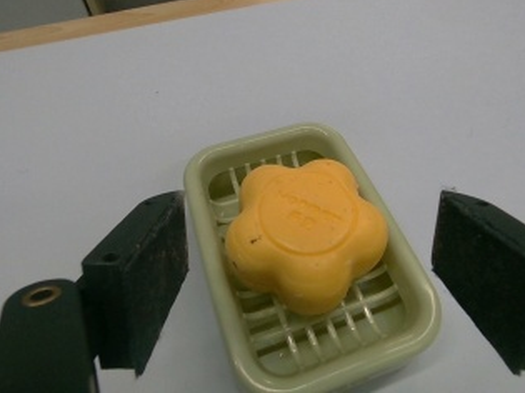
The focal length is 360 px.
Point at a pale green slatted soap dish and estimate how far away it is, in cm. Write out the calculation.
Location: (297, 353)
Edge pixels: (210, 288), (399, 229)
Span in pixels = √((399 − 210)² + (288 − 229)²) = 198 px
Real span ≈ 8.4 cm
Distance = focal length × real span / span in pixels = 360 × 8.4 / 198 = 15.3 cm
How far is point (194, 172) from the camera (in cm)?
17.6
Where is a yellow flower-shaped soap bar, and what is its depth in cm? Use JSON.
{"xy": [307, 232], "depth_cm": 13.5}
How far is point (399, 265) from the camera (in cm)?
15.2
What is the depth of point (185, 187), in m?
0.172
